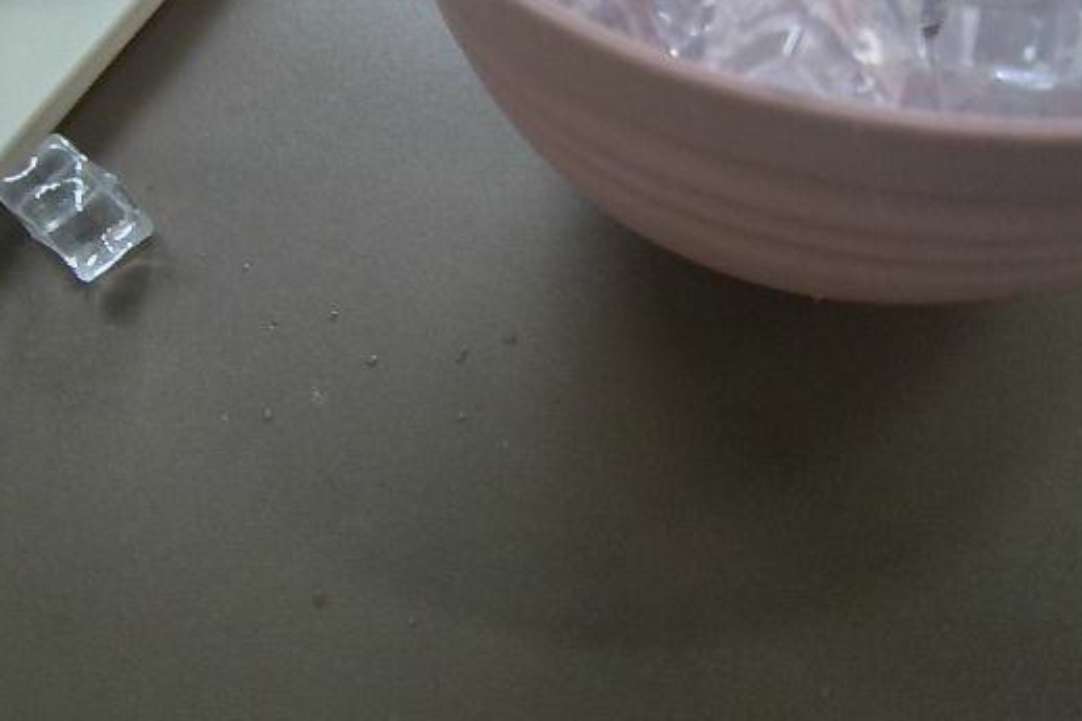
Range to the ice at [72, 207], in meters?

Roughly 0.226 meters from the viewpoint.

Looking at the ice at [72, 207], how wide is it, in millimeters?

It measures about 29 millimeters.

